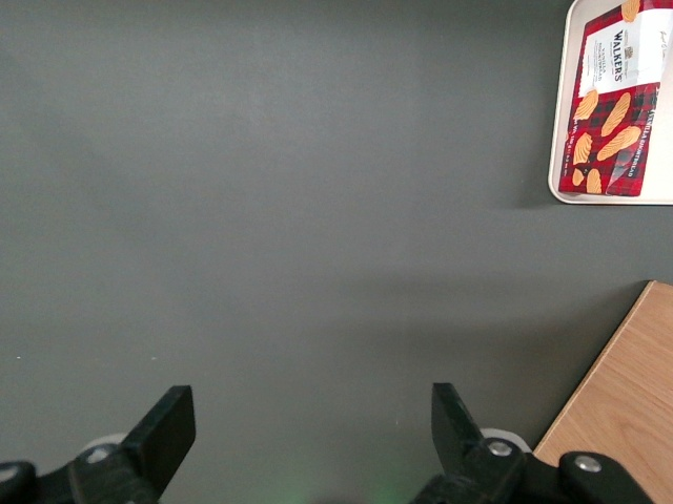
Q1. is the surface at x=656, y=358 closer than 20 cm to the camera
A1. nope

Q2. what depth is the surface at x=163, y=378 at
(Unit: cm) Use a full sentence.
A2. The camera sees the surface at x=163, y=378 at a depth of 63.5 cm.

Q3. Which of these two is further from the camera: the surface at x=420, y=485, the surface at x=574, y=118? Use a full sentence.
A3. Between the surface at x=574, y=118 and the surface at x=420, y=485, the one that lies farther from the camera is the surface at x=420, y=485.

Q4. More than 40 cm between the camera and the surface at x=192, y=392?
A4. yep

